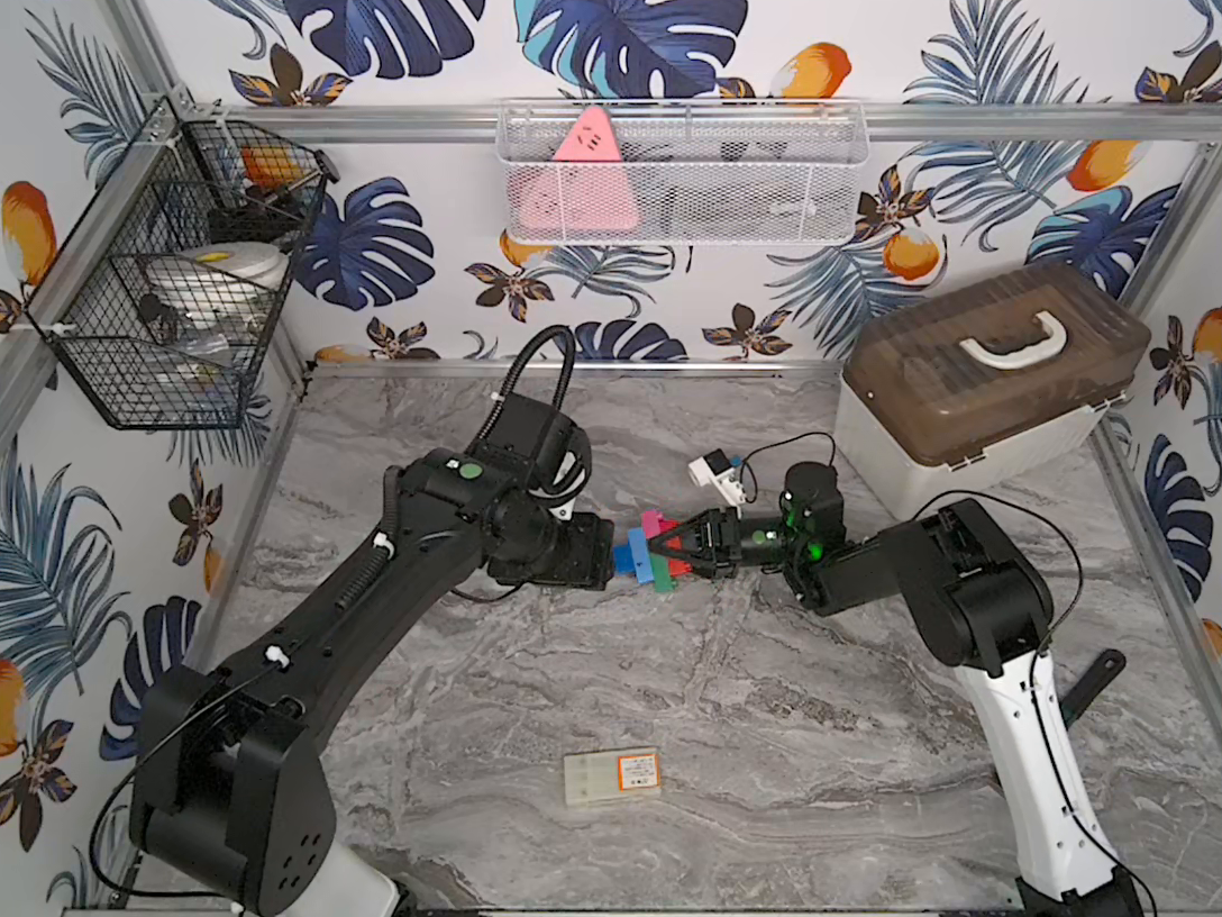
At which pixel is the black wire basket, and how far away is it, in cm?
(162, 298), 84.3 cm
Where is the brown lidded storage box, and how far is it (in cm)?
(1039, 347), 96.6 cm
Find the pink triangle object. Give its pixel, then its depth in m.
(587, 185), 0.919 m
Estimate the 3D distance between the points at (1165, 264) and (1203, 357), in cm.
13.4
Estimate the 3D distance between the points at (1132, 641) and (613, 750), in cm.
61.0
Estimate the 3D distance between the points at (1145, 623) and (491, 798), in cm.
77.0
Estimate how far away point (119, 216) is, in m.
0.818
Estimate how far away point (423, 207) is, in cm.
107.4
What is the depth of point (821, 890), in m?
0.805
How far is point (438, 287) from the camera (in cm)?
117.6
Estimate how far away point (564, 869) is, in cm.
81.8
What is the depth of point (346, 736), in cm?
89.7
